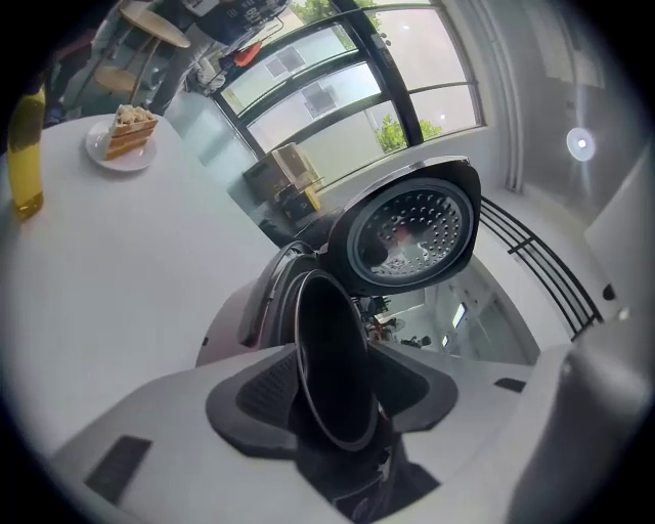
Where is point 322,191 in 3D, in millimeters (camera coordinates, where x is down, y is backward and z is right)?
(-1275, -2550, -129)

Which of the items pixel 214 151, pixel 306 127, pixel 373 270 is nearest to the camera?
pixel 373 270

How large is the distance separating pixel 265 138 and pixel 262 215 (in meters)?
1.483

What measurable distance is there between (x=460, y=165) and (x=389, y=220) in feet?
0.392

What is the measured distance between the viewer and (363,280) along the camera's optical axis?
300 mm

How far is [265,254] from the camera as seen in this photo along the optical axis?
43.5cm

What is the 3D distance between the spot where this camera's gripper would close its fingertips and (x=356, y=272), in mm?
180

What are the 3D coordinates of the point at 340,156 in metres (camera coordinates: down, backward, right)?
(-1.858, -2.316, 0.171)

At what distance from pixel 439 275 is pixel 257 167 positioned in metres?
2.170

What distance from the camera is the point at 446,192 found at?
6.68 inches

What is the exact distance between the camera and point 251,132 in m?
1.915

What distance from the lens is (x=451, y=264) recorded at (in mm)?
271

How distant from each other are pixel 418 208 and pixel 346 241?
0.115m

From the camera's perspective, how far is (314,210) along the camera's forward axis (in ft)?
7.721

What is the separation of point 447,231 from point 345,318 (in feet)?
0.793

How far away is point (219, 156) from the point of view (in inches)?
54.16

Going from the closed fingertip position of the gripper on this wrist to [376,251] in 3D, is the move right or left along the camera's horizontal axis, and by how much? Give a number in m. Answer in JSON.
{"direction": "right", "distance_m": 0.071}

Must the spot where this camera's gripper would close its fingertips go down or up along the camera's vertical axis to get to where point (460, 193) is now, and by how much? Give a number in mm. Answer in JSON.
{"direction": "up", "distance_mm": 151}

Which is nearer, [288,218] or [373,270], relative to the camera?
[373,270]

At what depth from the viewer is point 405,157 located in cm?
212.5

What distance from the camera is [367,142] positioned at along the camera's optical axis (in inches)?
85.46

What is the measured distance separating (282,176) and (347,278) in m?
1.964

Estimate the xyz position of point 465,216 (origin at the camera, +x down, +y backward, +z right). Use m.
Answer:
(-0.077, -0.194, 0.216)

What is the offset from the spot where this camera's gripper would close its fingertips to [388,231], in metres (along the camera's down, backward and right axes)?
(-0.104, -0.119, 0.082)

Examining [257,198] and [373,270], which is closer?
[373,270]

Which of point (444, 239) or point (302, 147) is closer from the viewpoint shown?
point (444, 239)

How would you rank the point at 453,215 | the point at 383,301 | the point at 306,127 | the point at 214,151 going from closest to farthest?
the point at 453,215 < the point at 214,151 < the point at 306,127 < the point at 383,301
